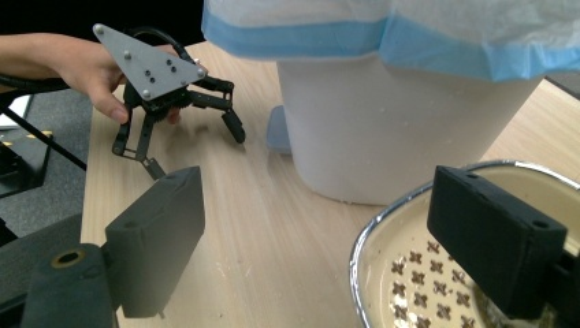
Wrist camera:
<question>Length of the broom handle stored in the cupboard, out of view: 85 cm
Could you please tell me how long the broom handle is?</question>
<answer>The broom handle is 85 cm long.</answer>
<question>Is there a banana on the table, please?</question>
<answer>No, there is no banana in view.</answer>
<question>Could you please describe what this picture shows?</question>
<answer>A hand holds a black and grey mechanical gripper over a light wooden table, beside a white bin with a plastic liner and a cream metal-rimmed bowl with a pattern of cross-shaped marks, while two dark gripper fingers show in the foreground.</answer>
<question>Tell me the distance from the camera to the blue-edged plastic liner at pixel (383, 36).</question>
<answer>14.3 cm.</answer>
